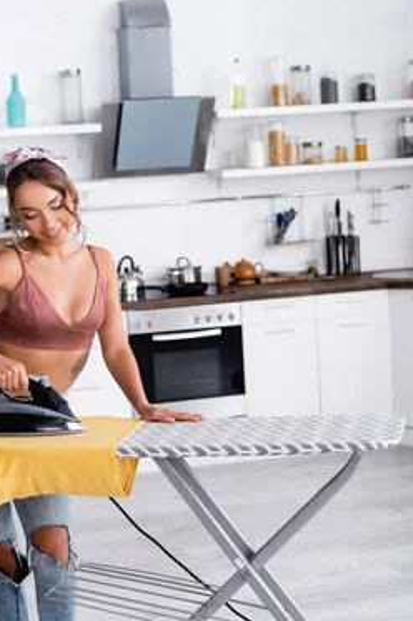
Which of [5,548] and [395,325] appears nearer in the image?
[5,548]

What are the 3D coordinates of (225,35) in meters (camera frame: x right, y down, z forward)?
(0.10, -1.51, 7.66)

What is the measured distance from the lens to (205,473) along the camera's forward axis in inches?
273

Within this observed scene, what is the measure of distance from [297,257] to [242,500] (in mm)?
2010

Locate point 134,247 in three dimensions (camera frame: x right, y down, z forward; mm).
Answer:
(-395, -345, 7569)

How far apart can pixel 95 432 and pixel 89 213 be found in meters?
4.42

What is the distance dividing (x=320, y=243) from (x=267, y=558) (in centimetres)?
497

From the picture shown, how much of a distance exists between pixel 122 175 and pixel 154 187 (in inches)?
9.8

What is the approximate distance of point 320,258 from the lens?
7.91 m

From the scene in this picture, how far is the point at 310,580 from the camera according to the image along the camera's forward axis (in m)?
4.95

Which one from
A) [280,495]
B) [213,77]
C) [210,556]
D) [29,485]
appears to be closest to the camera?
[29,485]

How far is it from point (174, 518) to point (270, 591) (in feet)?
9.66

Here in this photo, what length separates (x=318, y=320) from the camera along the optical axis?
283 inches

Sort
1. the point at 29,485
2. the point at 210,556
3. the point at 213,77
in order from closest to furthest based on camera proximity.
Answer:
the point at 29,485 → the point at 210,556 → the point at 213,77

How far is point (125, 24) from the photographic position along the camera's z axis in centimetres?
731

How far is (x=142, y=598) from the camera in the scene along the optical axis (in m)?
4.74

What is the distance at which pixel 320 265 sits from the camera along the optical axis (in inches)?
311

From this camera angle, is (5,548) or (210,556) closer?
(5,548)

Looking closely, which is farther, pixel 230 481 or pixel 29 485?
pixel 230 481

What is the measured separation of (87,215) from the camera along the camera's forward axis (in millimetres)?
7477

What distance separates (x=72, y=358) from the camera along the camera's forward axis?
3.51 m

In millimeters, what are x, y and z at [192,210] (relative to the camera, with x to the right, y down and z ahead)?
(-78, -551, 7668)

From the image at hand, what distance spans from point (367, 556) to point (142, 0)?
344cm
